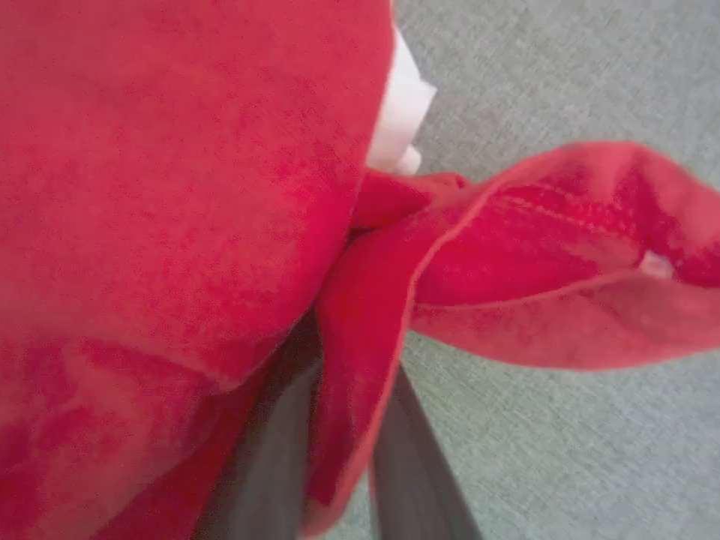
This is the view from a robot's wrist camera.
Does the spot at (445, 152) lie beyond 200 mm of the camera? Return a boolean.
false

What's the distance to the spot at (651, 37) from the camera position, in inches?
I'd say 4.6 in.

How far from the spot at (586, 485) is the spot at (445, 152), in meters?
Approximately 0.112 m.

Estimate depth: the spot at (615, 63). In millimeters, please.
Maybe 115 mm.

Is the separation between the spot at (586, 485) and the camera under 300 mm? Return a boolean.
true

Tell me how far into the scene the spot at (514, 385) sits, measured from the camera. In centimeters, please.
The depth is 11.3 cm.

